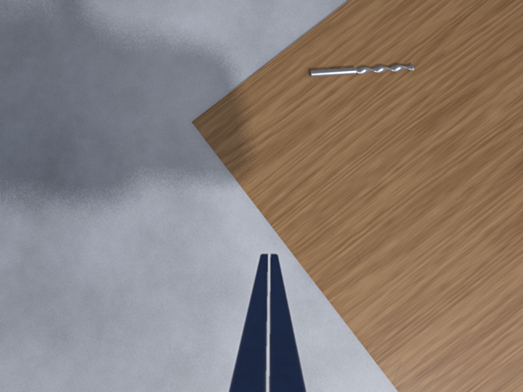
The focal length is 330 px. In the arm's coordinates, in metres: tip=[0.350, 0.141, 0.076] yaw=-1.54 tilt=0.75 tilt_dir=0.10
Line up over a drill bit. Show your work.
Drill bit: pixel (359, 70)
Spot straight below the gripper: (278, 248)
Gap right in the picture: about 0.049 m
Gap up in the picture: about 0.111 m
Picture right, in the arm's axes = (cos(yaw), sin(yaw)) = (cos(-1.54), sin(-1.54)) = (0.031, -1.000)
Picture up, in the arm's axes = (-sin(yaw), cos(yaw)) = (1.000, 0.031)
Move = gap right * picture right + gap up * picture up = 0.049 * (0.031, -1.000) + 0.111 * (1.000, 0.031) = (0.113, -0.046) m
New position = tip + move = (0.350, 0.141) + (0.113, -0.046) = (0.463, 0.095) m
Length of the move = sqrt(0.113^2 + (-0.046)^2) = 0.122 m
Already lined up (within 0.02 m)? 0.122 >= 0.02, so no
